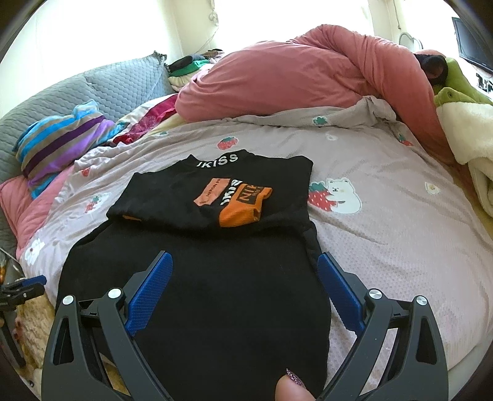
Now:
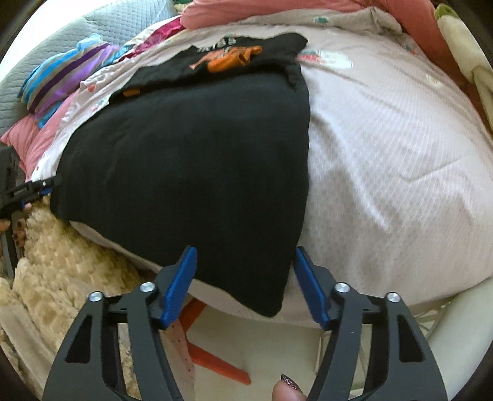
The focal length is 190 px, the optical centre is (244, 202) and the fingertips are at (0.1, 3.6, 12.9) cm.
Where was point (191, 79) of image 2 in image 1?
[201, 233]
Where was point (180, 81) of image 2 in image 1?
[188, 232]
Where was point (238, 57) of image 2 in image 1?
[252, 213]
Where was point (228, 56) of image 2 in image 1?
[240, 206]
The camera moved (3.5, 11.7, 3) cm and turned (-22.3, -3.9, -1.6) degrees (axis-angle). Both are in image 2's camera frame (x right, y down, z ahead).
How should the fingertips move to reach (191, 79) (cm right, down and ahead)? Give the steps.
Same point in image 1: (201, 233)
Lens distortion: too large to triangulate
Estimated depth ≈ 22.3 cm
Right of the camera ≈ -7.7 cm
Down from the camera ≈ -17.7 cm
Offset = (right, down, depth) - fingertips = (-7.7, -17.7, 22.3) - (0.1, 3.6, 12.9) = (-7.8, -21.3, 9.4) cm
Between the fingers? no
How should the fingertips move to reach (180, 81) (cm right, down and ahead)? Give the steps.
Same point in image 1: (188, 232)
Lens distortion: too large to triangulate
Estimated depth ≈ 22.8 cm
Right of the camera ≈ -9.6 cm
Down from the camera ≈ -18.0 cm
Offset = (right, down, depth) - fingertips = (-9.6, -18.0, 22.8) - (0.1, 3.6, 12.9) = (-9.7, -21.6, 9.9) cm
Between the fingers? no
